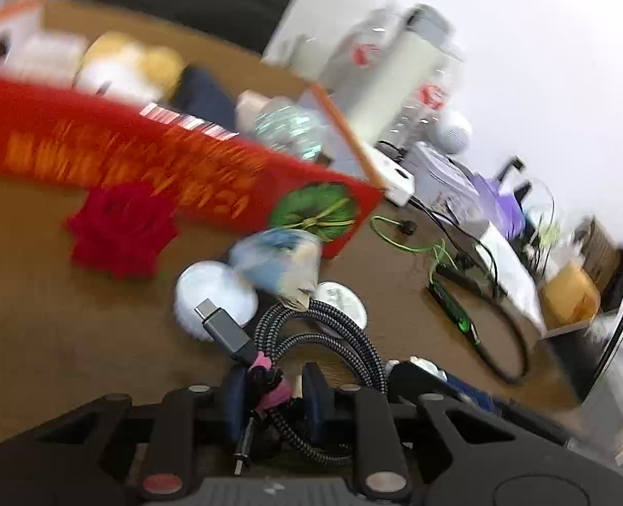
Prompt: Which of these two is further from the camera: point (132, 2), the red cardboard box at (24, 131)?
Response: Point (132, 2)

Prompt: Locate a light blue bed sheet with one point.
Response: I don't see the light blue bed sheet anywhere in the frame.

